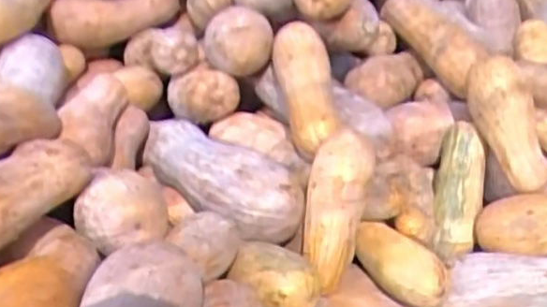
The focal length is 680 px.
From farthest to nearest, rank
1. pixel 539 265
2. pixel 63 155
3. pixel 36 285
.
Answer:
1. pixel 539 265
2. pixel 63 155
3. pixel 36 285

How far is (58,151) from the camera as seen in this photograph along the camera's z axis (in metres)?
1.162

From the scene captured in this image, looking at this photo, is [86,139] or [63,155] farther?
[86,139]

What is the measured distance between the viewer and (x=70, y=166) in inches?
45.43

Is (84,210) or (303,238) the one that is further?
(303,238)

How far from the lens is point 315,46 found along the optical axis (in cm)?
154.8

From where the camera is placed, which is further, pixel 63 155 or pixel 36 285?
pixel 63 155

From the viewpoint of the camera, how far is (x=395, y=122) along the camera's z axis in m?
1.752

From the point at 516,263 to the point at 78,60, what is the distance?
119.3 cm

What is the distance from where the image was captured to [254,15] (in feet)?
4.779

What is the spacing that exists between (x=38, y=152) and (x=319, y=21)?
2.395 feet

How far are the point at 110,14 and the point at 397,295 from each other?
1000mm

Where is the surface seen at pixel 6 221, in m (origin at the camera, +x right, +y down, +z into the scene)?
(-0.416, 0.106, 1.069)

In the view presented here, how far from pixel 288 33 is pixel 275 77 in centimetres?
10.8

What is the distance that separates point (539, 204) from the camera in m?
1.568

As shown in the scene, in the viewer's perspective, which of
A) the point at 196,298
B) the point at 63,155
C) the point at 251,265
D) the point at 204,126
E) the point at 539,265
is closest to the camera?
the point at 196,298

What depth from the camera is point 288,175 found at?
141.3 cm

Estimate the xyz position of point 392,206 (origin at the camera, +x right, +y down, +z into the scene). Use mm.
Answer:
(258, 114, 1467)

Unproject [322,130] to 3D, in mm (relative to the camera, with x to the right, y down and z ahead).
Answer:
(102, -47, 1415)

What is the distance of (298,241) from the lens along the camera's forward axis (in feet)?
4.548

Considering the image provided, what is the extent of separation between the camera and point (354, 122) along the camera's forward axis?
161.5 centimetres

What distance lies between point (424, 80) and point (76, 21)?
3.071ft

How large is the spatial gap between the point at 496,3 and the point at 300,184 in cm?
107.9
